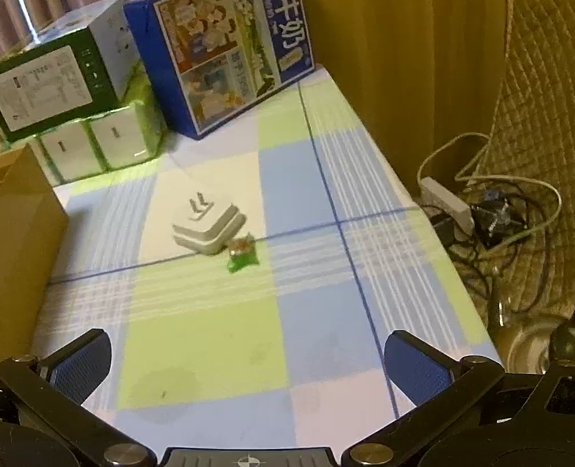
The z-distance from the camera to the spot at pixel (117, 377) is 13 inches.
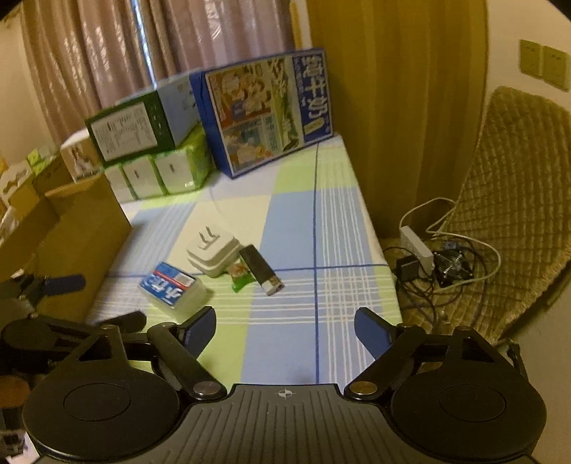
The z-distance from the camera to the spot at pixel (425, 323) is 23 inches.
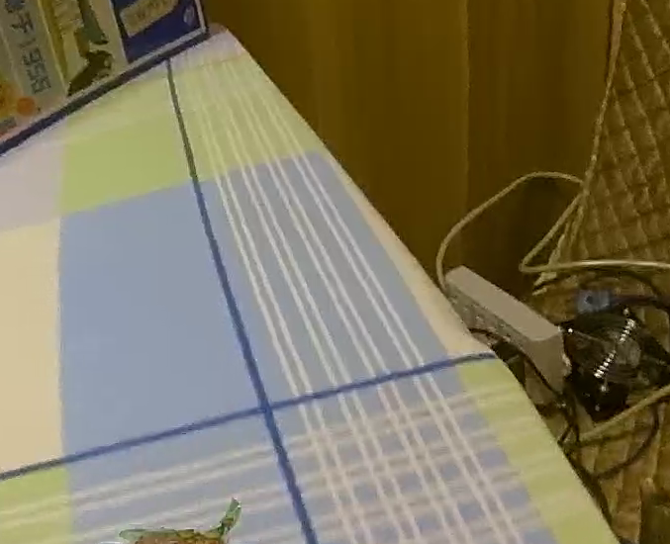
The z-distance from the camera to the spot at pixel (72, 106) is 19 inches.
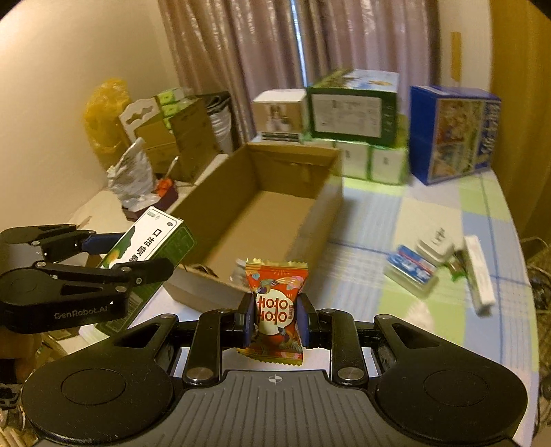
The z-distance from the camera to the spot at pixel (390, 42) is 40 inches.
